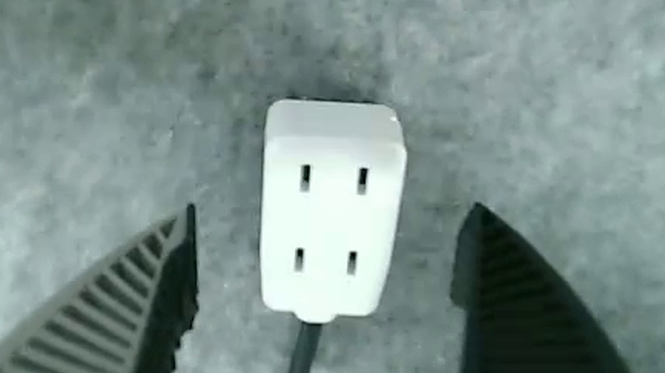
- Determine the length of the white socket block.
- 5.3 cm
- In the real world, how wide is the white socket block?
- 2.9 cm
